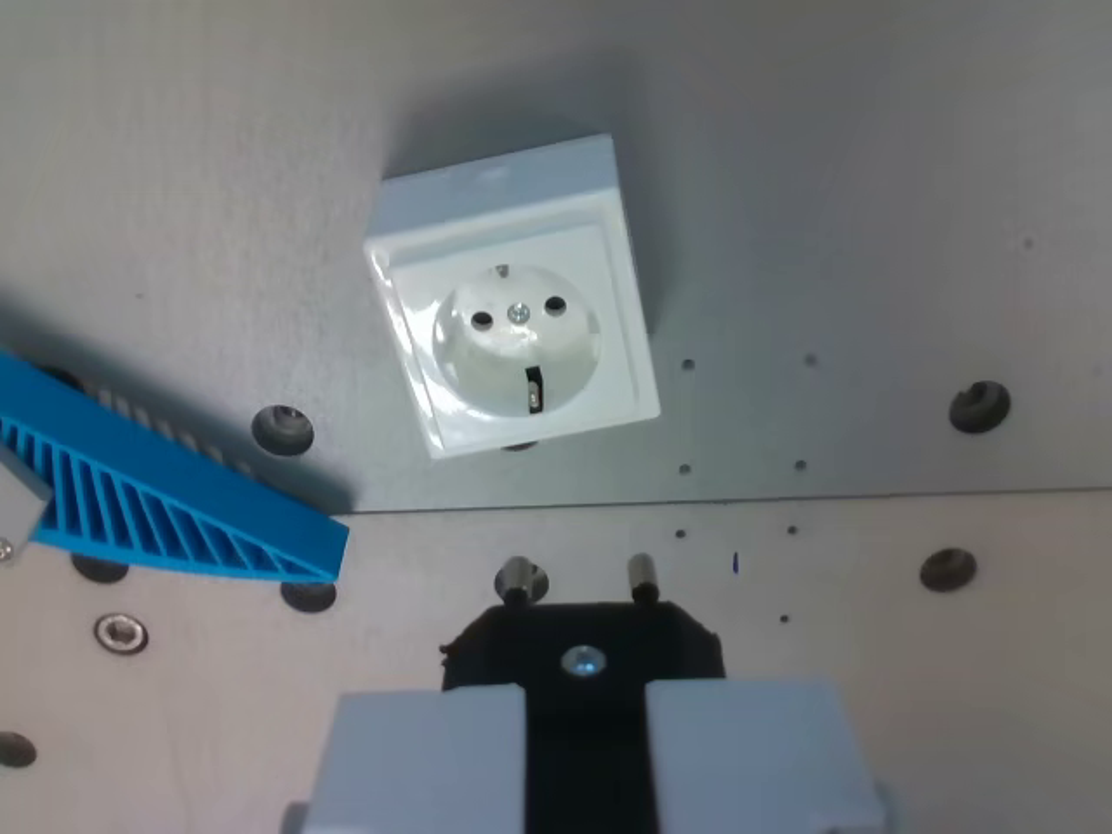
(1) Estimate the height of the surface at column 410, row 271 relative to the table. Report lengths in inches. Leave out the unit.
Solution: 1.8
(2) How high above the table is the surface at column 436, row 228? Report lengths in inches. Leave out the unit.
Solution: 1.6
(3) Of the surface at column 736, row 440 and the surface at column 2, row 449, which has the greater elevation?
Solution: surface at column 2, row 449
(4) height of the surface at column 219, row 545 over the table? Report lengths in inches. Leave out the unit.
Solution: 1.2
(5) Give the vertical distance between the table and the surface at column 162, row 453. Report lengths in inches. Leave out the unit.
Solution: 0.6
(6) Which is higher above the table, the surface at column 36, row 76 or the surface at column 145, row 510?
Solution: surface at column 145, row 510
